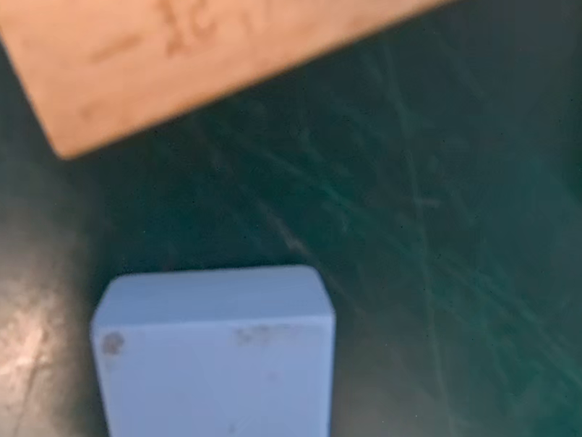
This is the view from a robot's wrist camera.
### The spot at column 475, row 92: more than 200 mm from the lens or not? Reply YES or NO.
NO

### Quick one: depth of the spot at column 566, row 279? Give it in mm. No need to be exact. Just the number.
77

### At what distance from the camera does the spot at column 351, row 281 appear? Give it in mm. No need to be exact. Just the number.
71

